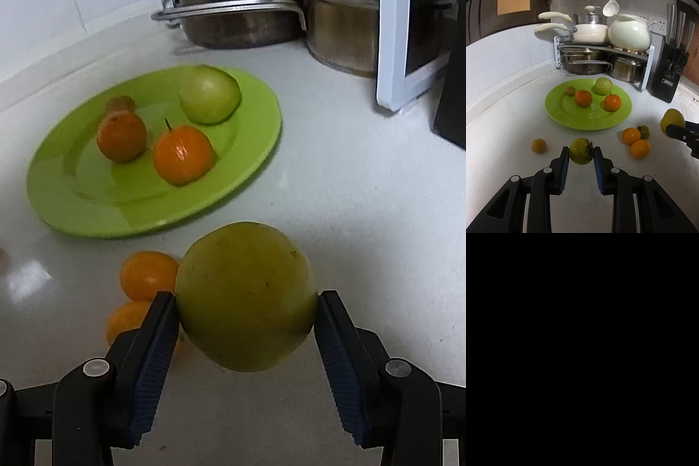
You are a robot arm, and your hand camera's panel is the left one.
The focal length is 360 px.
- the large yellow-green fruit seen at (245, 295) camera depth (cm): 10.3
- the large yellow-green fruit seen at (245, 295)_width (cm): 4.7
